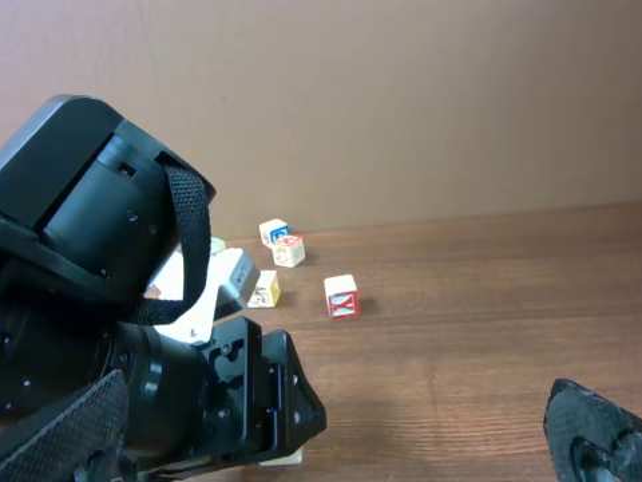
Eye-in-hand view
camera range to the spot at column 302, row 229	64.9 centimeters
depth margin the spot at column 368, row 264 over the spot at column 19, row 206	39.0 centimeters
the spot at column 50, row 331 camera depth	15.9 centimeters
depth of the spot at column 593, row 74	53.2 centimeters
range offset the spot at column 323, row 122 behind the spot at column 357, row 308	13.3 centimeters
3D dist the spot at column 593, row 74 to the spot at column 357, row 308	42.6 centimeters
